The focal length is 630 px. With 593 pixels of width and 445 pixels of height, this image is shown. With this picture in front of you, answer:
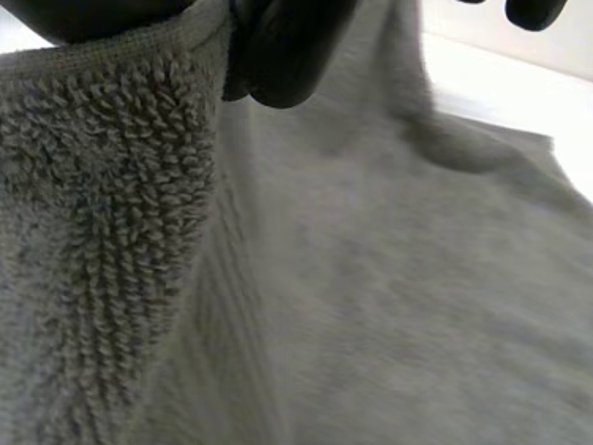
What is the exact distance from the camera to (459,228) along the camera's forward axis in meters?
0.53

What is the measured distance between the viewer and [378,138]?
0.59 m

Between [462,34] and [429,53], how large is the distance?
106 mm

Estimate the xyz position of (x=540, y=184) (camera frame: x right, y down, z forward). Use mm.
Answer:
(238, -38, 611)

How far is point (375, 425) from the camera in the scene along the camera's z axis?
361 mm

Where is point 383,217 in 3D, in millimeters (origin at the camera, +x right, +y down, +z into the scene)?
(69, -5, 502)

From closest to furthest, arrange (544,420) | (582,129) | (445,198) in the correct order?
(544,420)
(445,198)
(582,129)

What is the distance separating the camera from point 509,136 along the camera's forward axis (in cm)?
67.8

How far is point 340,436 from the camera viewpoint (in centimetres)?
35.1

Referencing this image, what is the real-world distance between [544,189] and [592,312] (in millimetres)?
156

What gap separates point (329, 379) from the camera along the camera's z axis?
377 mm

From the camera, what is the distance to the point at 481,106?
733 millimetres

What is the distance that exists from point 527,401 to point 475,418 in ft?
0.15

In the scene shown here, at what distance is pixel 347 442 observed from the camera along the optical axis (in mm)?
348

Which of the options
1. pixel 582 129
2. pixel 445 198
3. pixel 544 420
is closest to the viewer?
pixel 544 420

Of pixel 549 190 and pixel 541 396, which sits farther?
pixel 549 190

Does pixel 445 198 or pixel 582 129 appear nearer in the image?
pixel 445 198

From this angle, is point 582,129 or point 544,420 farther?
point 582,129

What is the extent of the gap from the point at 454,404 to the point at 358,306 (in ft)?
0.27

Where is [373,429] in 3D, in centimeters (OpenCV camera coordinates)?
(4.3, 11.4, 35.8)

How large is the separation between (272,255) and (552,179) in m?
0.34

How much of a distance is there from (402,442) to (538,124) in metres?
0.51

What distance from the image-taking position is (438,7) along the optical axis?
2.848 ft
